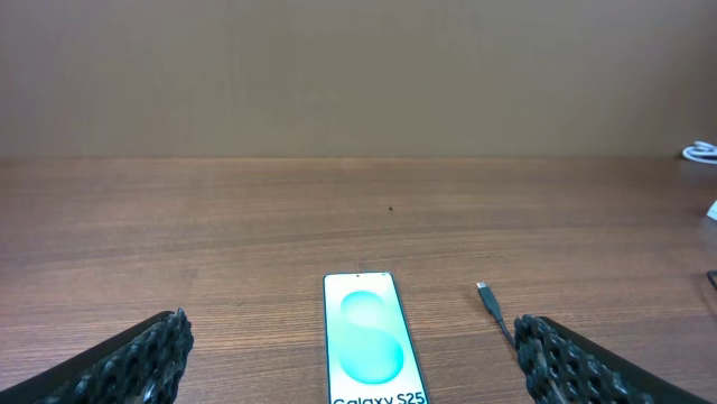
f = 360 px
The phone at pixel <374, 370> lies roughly 0.194m from the fingertips.
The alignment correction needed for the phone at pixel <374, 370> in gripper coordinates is 0.012m right and 0.156m down.
